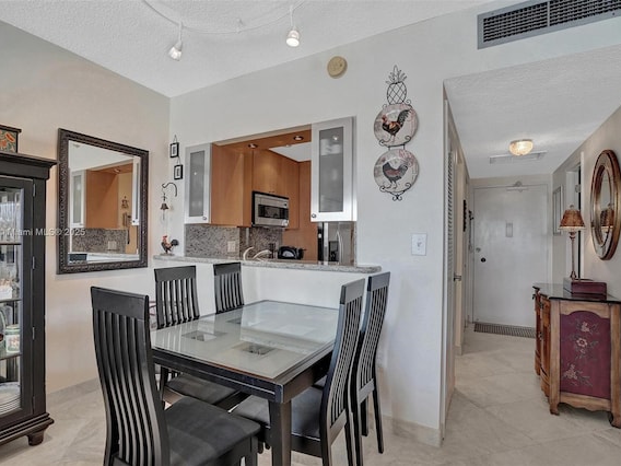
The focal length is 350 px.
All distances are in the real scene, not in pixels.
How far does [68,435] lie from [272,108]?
2.73m

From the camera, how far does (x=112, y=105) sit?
9.61ft

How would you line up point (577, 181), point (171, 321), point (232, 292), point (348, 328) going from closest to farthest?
point (348, 328) < point (171, 321) < point (232, 292) < point (577, 181)

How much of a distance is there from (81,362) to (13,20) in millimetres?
2524

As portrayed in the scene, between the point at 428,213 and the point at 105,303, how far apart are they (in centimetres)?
183

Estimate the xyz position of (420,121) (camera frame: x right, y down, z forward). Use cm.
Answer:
(71, -72, 227)

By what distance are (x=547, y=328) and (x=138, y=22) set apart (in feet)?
12.2

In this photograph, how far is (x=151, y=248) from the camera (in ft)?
10.9

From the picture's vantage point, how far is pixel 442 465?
6.42 ft

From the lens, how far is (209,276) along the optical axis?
3.07 metres

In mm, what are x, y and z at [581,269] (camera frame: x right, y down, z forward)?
(2629, 357, 3489)

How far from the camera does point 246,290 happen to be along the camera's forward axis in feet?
9.46

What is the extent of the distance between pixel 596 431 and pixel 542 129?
7.59 ft

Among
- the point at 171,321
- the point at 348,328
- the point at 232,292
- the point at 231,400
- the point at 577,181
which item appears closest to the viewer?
the point at 348,328

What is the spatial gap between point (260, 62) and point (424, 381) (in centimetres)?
266

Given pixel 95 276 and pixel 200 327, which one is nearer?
pixel 200 327

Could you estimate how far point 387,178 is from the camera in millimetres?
2344

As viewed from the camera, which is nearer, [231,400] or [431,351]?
[231,400]

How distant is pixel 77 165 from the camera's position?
268 centimetres

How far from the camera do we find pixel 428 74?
225 centimetres

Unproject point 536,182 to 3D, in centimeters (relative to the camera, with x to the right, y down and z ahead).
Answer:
(313, -71, 496)

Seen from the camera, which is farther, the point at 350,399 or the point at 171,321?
the point at 171,321

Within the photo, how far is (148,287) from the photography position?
326 centimetres
